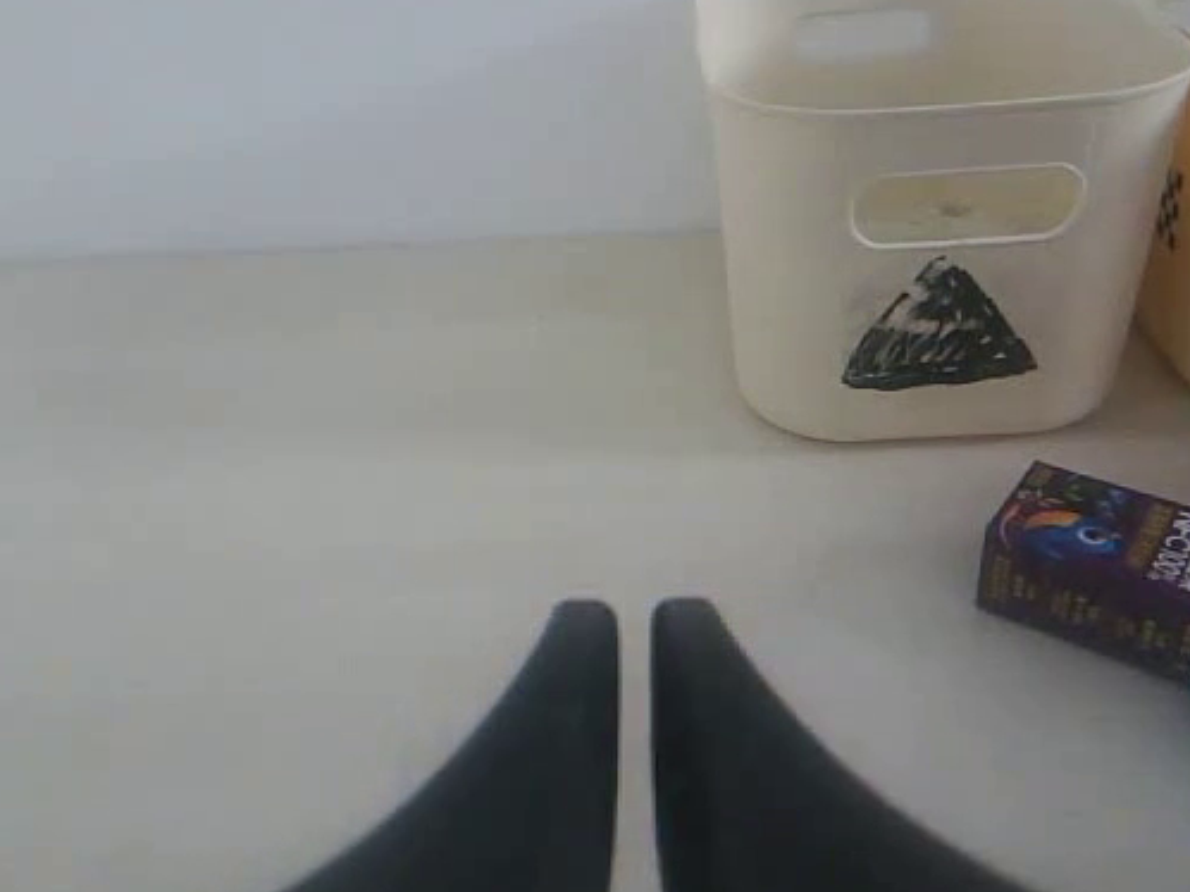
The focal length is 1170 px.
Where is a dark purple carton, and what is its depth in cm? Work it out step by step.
Location: (1155, 583)
Edges: (1116, 654), (1162, 499)
Size in the image = √((1162 − 1116)² + (654 − 499)²) = 162 px
Real size ≈ 5.4 cm
Distance from the camera = focal length × real size / size in the image = 1170 × 5.4 / 162 = 39.0 cm
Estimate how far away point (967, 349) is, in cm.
45.1
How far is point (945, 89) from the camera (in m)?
0.640
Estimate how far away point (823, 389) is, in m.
0.469
